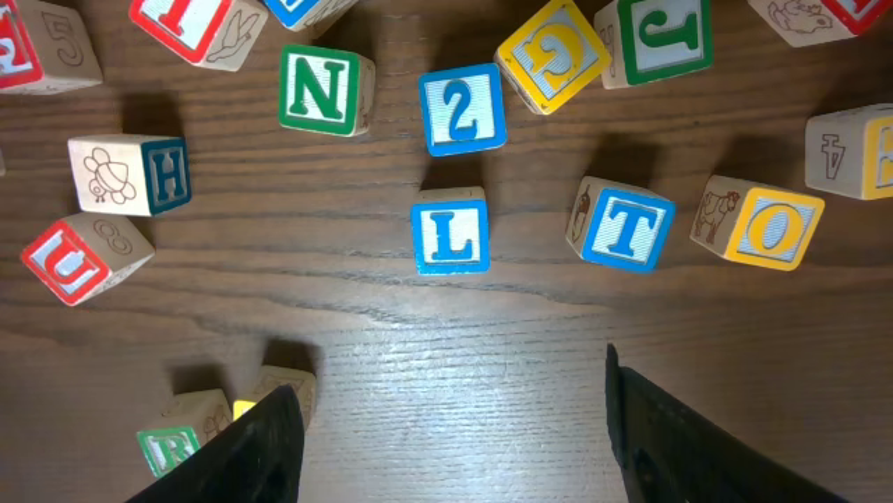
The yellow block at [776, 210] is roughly 1.2 inches across.
